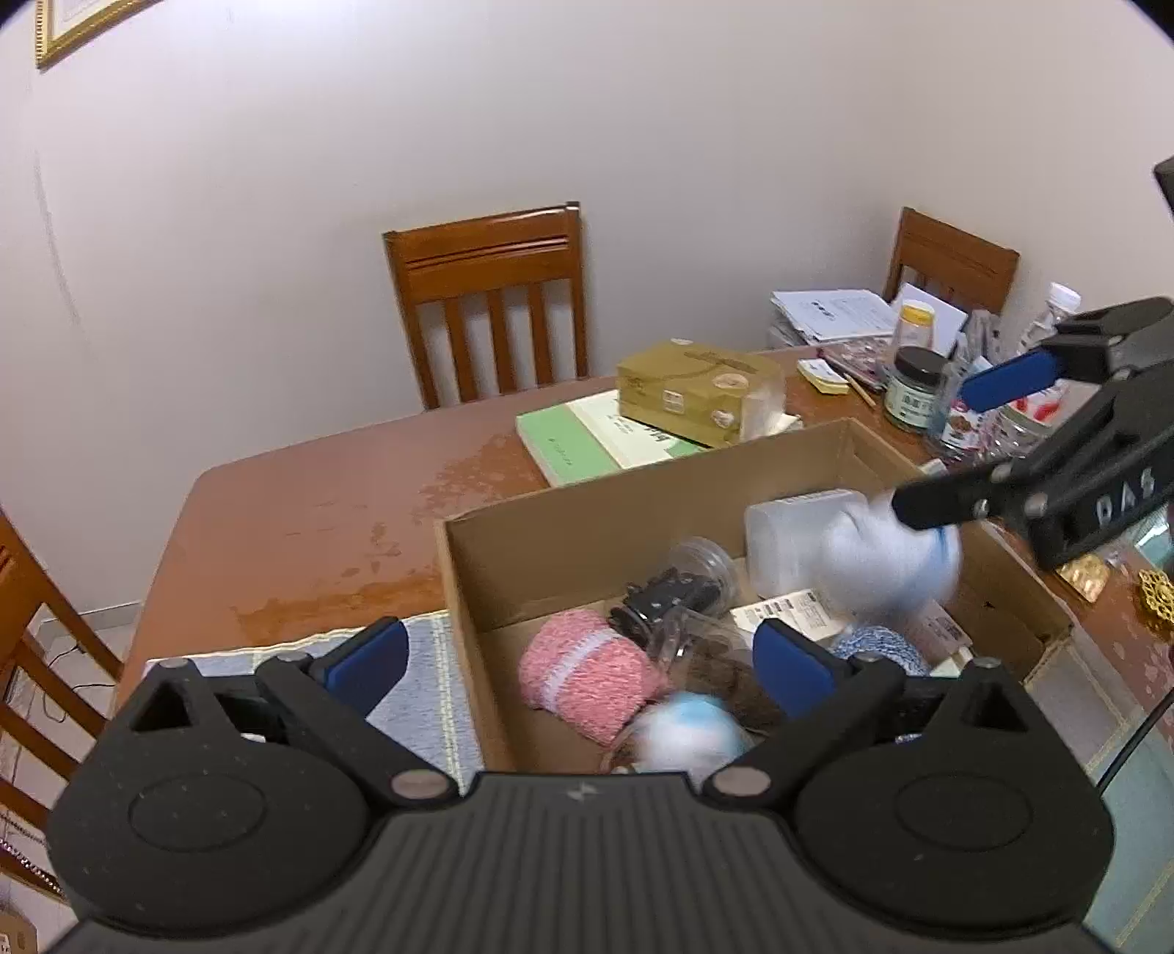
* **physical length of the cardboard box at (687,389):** 139 millimeters.
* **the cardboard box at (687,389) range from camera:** 409 millimeters.
